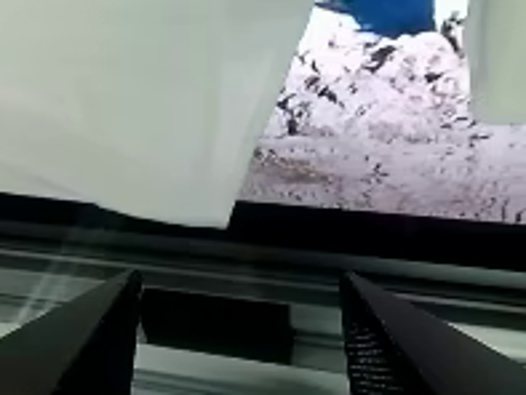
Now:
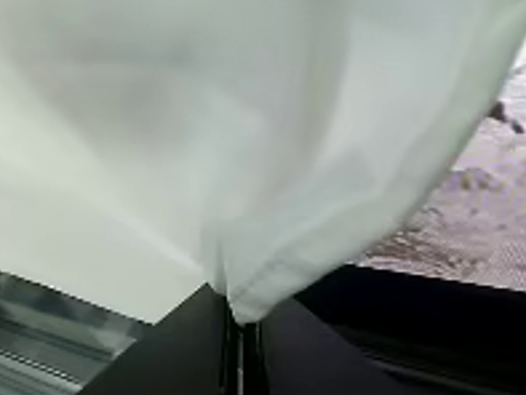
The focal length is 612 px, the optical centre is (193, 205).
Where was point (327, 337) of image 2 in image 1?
on the gripper
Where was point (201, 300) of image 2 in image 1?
on the gripper
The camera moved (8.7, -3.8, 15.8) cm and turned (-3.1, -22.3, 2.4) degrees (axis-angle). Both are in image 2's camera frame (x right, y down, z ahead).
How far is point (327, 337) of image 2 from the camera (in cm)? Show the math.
Same point in image 1: it moves with the camera, so can't triangulate
Depth by eye: about 12.8 cm
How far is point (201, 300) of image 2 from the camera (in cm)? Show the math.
Same point in image 1: it moves with the camera, so can't triangulate
Depth by eye: about 14.8 cm
